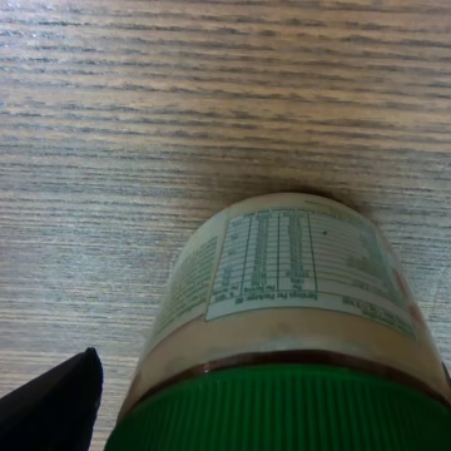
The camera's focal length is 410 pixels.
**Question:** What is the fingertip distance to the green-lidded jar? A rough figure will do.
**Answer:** I estimate 36 millimeters.

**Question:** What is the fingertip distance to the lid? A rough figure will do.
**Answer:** I estimate 39 millimeters.

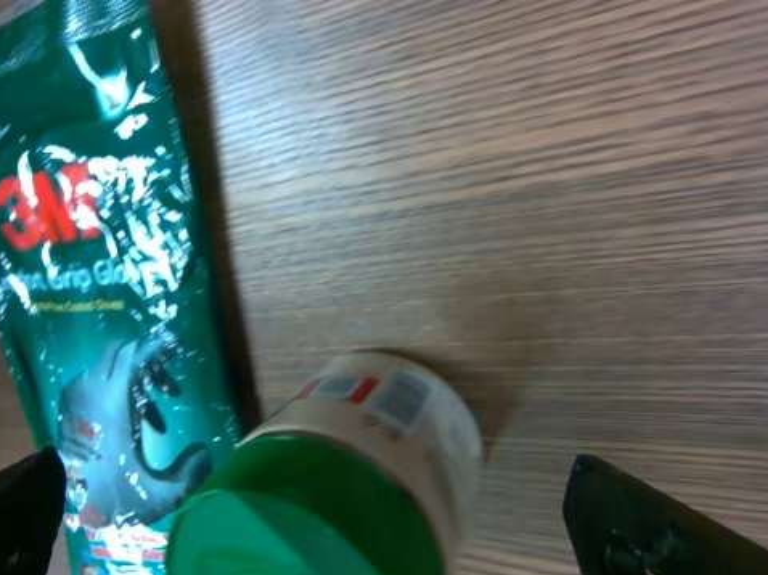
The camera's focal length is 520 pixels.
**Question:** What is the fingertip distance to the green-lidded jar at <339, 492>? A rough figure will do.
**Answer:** I estimate 18 millimeters.

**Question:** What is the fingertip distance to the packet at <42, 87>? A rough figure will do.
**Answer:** I estimate 184 millimeters.

